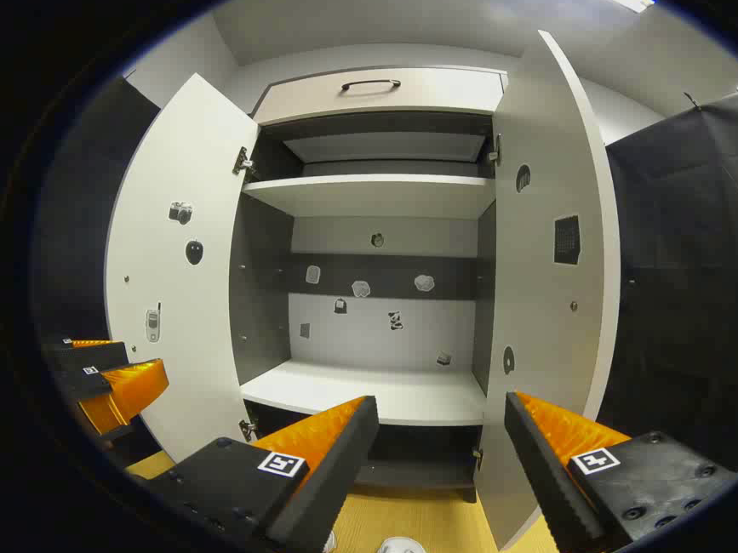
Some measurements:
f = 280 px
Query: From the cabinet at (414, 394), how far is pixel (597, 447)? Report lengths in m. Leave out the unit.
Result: 0.480
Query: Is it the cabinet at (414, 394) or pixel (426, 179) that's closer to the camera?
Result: pixel (426, 179)
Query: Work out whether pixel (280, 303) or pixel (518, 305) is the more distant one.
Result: pixel (280, 303)
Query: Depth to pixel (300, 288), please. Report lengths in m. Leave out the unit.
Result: 0.738
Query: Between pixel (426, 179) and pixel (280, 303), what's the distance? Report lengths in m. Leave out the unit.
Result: 0.501
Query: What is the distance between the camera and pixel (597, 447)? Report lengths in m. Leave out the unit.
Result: 0.055
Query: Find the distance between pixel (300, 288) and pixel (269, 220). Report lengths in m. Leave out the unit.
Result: 0.228
